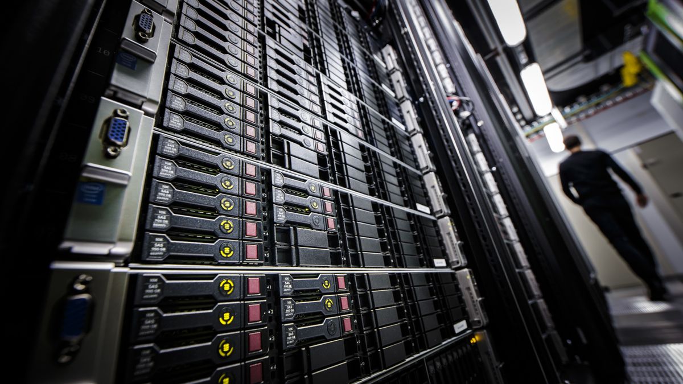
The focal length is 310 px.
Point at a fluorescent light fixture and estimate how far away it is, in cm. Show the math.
Position in the image: (536, 89)
Edge pixels: (529, 64), (545, 115)
Size in pixels = √((545 - 529)² + (115 - 64)²) = 53 px
True size ≈ 57.5 cm
Distance from the camera = focal length × true size / size in pixels = 310 × 57.5 / 53 = 336.3 cm
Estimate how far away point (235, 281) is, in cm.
102.9
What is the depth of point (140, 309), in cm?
88.5
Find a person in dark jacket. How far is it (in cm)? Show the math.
Position in the image: (610, 207)
Edge pixels: (566, 136), (665, 299)
Size in pixels = √((665 - 566)² + (299 - 136)²) = 191 px
True size ≈ 160.8 cm
Distance from the camera = focal length × true size / size in pixels = 310 × 160.8 / 191 = 261.0 cm
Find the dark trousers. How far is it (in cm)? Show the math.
Position in the image: (625, 237)
Edge pixels: (599, 198), (662, 291)
Size in pixels = √((662 - 599)² + (291 - 198)²) = 112 px
True size ≈ 92.6 cm
Distance from the camera = focal length × true size / size in pixels = 310 × 92.6 / 112 = 256.3 cm
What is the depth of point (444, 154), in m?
1.873
